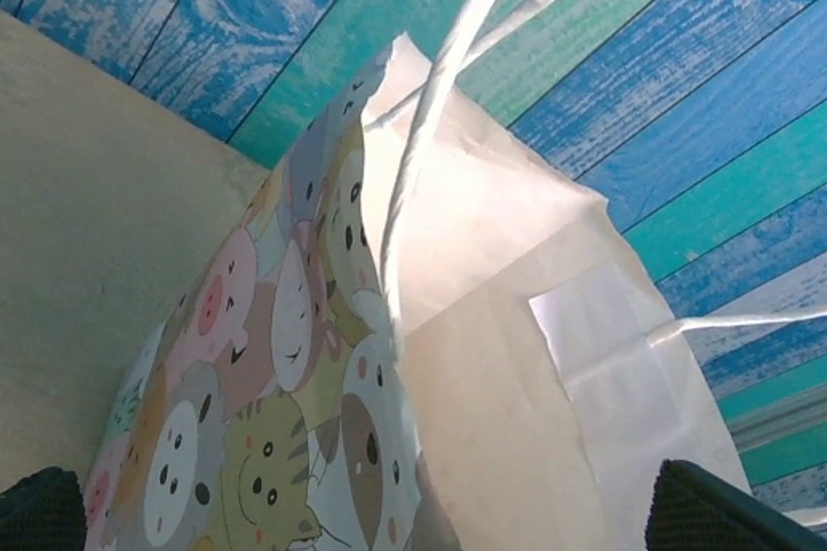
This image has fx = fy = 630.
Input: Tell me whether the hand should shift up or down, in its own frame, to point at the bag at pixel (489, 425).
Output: down
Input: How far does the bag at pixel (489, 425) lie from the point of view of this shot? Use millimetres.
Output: 288
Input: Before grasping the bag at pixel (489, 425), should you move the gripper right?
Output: yes
